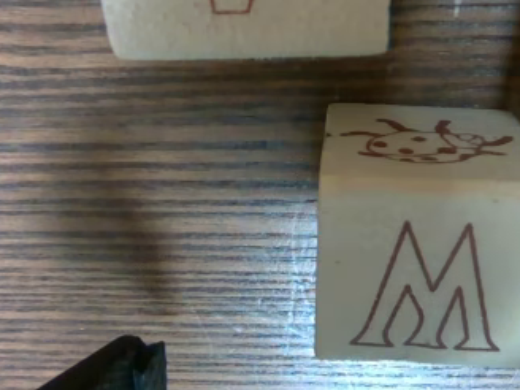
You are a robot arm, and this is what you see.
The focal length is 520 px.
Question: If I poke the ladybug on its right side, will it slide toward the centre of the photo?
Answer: yes

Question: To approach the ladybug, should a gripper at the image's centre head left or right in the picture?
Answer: right

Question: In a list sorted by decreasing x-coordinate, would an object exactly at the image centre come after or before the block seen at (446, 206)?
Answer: after

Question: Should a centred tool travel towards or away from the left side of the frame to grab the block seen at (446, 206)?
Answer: away from

